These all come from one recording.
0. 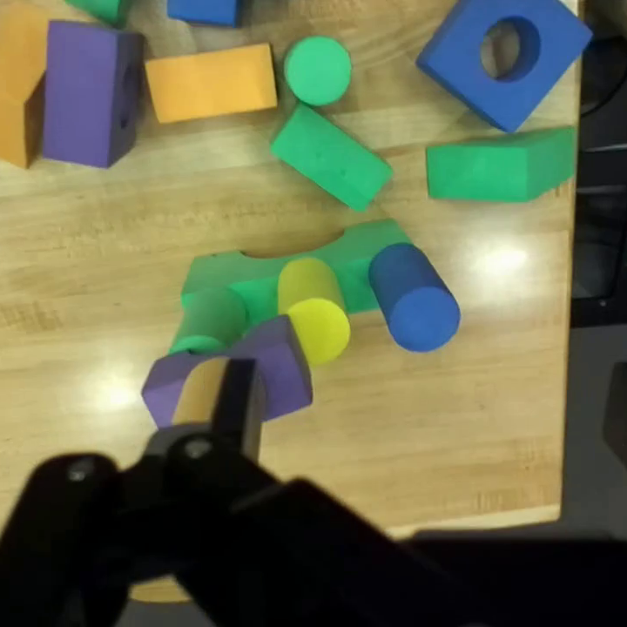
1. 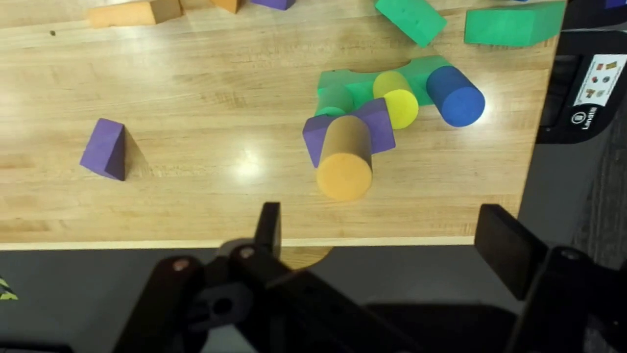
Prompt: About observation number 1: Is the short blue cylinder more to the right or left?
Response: Right.

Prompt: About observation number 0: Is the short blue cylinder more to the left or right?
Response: Right.

